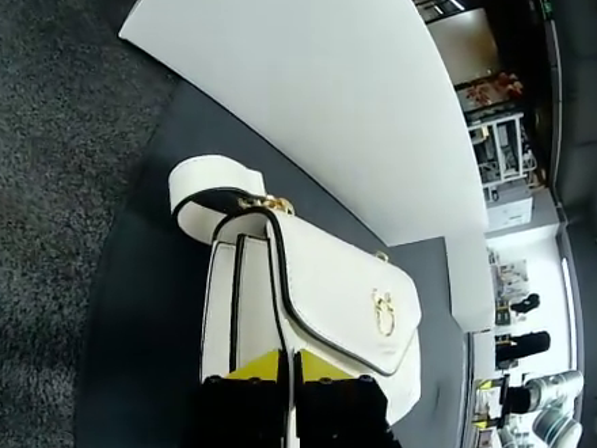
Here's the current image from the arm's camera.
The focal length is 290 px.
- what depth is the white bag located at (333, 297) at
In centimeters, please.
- Approx. 14 cm
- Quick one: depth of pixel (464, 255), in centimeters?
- Approx. 83 cm
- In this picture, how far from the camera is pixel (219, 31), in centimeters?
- Approx. 14 cm
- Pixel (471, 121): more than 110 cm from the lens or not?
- Yes
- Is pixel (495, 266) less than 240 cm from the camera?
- No
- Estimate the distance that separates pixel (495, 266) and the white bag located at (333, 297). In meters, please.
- Approx. 5.53 m
